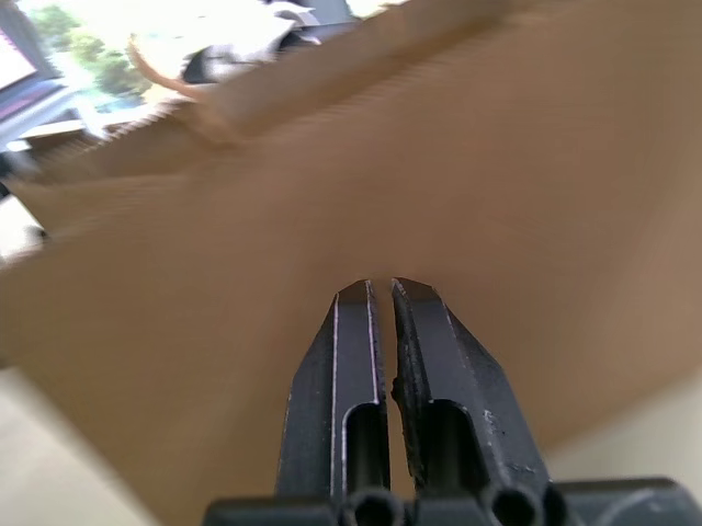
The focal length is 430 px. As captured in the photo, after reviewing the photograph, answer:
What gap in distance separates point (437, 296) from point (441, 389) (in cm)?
2.3

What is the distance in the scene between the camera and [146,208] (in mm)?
90

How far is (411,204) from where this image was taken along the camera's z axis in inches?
3.85

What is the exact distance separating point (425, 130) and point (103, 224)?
7.1 centimetres

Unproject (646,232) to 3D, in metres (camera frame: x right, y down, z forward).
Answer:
(0.076, -0.008, 0.108)

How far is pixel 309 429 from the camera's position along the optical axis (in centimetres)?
6.1

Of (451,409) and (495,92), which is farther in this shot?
(495,92)

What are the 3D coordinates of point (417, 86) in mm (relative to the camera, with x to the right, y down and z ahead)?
(15, -38, 91)

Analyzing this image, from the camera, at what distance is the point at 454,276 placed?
103 mm

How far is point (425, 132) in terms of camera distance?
93 millimetres

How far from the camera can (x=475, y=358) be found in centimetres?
7.1

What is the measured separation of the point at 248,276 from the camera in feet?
0.317

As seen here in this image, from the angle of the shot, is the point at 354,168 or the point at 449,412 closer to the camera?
the point at 449,412

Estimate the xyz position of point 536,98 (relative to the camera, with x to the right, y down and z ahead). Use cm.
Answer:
(4.2, -3.6, 9.3)

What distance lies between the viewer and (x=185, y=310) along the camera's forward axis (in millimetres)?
97

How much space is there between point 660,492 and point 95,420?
109mm

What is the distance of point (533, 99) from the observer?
93 millimetres

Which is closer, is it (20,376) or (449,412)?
(449,412)

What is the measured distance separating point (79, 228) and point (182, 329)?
0.030 meters

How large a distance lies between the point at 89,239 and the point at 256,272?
35 millimetres
